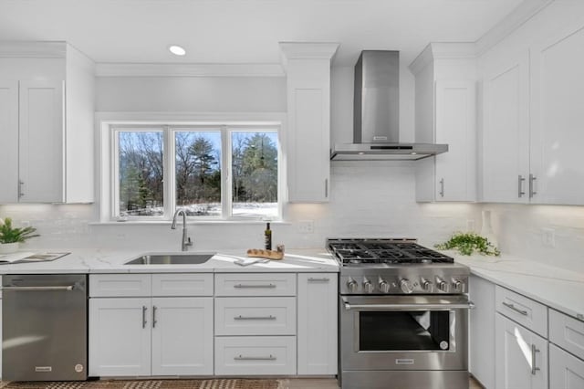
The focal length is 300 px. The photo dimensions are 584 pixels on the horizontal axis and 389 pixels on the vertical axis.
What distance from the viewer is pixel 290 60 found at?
2.53 meters

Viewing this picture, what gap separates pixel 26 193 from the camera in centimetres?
250

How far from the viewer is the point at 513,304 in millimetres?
1753

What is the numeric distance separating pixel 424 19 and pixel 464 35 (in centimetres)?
49

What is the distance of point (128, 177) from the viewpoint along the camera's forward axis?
3049 millimetres

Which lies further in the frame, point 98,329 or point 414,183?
point 414,183

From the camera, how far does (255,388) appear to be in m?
2.15

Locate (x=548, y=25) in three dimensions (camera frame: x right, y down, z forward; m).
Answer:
(1.60, -1.05, 1.85)

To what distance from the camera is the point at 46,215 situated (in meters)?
2.85

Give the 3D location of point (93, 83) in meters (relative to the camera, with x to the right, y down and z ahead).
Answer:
(-1.90, -1.06, 2.84)

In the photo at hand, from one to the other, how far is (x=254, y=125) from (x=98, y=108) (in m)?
1.50

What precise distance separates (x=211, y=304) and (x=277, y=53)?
215 centimetres

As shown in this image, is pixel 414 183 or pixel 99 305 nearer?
pixel 99 305

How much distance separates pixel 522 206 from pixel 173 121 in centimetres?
316

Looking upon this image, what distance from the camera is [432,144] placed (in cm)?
242

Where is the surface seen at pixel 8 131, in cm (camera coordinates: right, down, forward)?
(-237, -52, 248)

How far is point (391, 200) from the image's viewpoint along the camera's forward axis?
2.91 metres

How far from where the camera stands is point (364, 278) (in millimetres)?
2102

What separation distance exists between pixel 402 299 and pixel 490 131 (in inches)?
59.4

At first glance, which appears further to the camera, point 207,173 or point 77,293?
point 207,173

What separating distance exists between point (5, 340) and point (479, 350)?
342 cm
